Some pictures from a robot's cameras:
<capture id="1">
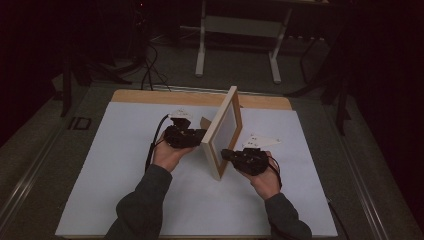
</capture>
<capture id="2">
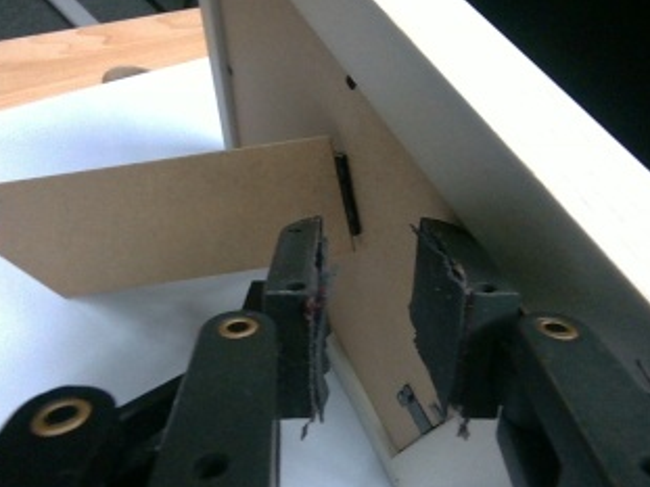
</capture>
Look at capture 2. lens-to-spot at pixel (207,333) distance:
7.0 cm.
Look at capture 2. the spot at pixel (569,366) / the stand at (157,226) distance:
17.7 cm.
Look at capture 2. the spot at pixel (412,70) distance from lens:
9.1 cm.
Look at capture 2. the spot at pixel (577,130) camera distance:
9.7 cm.
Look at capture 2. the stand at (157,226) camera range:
20.0 cm.
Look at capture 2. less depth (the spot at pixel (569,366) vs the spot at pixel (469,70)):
The spot at pixel (569,366).
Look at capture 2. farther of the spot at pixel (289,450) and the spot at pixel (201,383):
The spot at pixel (289,450).
